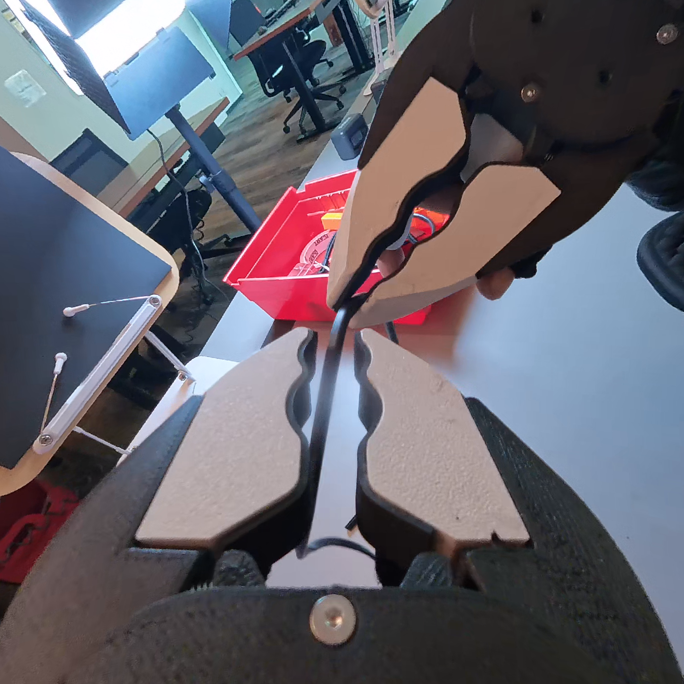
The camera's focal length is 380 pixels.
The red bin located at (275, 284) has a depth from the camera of 495mm.
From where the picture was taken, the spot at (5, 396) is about 383mm away.
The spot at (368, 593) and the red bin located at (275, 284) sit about 466mm from each other.
